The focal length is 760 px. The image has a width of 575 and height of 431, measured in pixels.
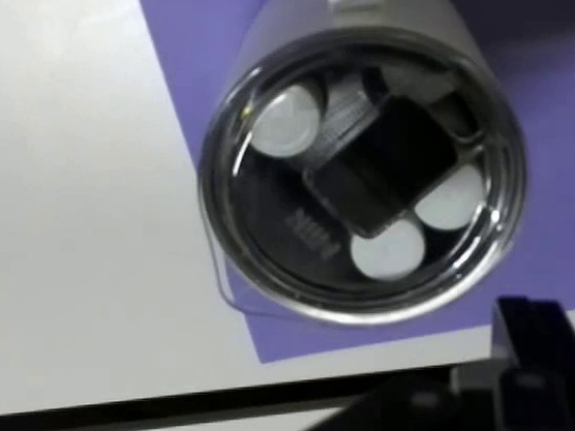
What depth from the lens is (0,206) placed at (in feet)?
1.057

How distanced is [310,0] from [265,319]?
0.531 feet

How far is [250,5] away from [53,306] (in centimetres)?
15.9

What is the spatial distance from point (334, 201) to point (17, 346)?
211 millimetres

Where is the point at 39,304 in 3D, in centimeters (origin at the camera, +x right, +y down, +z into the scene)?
(-10.5, 3.9, 34.4)

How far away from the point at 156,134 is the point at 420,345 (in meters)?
0.147

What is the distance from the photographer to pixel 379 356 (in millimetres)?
346

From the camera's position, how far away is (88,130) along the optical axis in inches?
11.98

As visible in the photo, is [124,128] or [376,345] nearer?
[124,128]

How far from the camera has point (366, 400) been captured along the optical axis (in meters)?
0.119

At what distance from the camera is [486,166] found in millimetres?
195

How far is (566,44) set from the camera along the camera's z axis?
272 millimetres

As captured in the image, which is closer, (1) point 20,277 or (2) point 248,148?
(2) point 248,148

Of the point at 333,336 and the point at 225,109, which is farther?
the point at 333,336

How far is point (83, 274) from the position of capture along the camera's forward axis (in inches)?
13.23

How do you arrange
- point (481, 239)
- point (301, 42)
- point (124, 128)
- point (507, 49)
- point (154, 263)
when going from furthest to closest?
point (154, 263)
point (124, 128)
point (507, 49)
point (481, 239)
point (301, 42)

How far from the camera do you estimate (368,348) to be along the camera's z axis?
0.344 m

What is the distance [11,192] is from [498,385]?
9.67 inches

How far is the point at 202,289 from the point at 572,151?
0.166 metres

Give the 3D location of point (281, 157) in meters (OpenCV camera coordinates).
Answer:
(-0.001, -0.015, 0.204)

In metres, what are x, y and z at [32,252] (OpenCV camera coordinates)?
(-0.104, 0.016, 0.332)

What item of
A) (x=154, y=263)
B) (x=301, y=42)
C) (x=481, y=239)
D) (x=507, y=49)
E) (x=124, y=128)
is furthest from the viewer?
(x=154, y=263)

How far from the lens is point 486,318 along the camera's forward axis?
1.086 feet
